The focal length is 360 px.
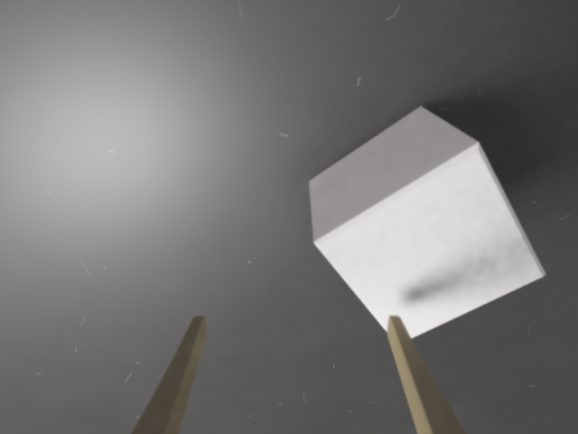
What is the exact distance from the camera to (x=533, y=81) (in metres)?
0.14

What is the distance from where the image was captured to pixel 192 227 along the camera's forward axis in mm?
171

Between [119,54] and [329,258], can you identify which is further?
[119,54]

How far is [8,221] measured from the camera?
171mm

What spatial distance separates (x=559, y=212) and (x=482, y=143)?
5.3 cm

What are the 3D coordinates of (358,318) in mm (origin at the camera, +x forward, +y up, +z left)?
(195, -55, -38)

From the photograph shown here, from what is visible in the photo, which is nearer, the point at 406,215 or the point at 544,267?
the point at 406,215

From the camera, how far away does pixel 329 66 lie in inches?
5.39

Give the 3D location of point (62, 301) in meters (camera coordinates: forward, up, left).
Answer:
(0.194, -0.046, 0.122)

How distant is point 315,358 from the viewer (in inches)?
8.27

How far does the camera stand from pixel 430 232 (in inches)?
4.24

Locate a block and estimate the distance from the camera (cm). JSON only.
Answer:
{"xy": [420, 224], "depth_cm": 10.7}

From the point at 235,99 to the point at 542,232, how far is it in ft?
0.50

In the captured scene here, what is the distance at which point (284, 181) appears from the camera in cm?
15.9

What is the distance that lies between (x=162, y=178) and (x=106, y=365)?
133mm

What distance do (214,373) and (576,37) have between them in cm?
23.7

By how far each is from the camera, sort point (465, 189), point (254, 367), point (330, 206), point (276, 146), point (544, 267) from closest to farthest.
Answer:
point (465, 189)
point (330, 206)
point (276, 146)
point (544, 267)
point (254, 367)

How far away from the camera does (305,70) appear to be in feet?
0.45
